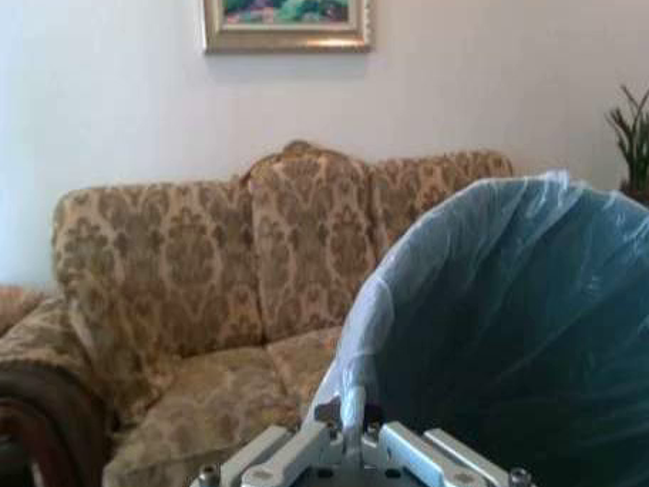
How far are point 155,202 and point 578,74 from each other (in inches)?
95.50

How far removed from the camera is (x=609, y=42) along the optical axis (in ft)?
9.15

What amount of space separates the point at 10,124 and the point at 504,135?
239.2 cm

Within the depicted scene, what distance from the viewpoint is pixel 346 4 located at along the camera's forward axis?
2.26 meters

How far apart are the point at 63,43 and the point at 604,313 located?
216.8cm

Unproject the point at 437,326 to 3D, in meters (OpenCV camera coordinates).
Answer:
(0.061, 0.033, 0.248)

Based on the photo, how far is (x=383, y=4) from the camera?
2.33m

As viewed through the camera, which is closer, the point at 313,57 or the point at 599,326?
the point at 599,326

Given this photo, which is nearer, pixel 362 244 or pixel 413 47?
pixel 362 244

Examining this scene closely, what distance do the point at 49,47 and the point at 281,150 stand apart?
1.01 m

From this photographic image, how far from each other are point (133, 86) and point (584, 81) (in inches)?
97.82

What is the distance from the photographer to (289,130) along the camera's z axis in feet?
7.31

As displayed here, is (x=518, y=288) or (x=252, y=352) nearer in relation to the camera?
(x=518, y=288)

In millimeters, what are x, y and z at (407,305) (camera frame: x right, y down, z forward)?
(41, 23, 229)

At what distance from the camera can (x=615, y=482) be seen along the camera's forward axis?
242 mm

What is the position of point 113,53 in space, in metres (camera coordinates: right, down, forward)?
(-0.898, -0.605, 1.975)

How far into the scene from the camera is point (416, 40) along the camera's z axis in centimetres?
240.1

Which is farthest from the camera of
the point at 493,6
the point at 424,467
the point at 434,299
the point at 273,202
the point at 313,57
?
the point at 493,6

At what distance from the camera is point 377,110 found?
7.748ft

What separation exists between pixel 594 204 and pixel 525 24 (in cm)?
270.7

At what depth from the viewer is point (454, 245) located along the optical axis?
0.24 meters

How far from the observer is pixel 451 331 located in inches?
9.99

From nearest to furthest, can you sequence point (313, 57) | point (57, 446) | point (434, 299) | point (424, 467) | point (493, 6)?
point (424, 467) → point (434, 299) → point (57, 446) → point (313, 57) → point (493, 6)
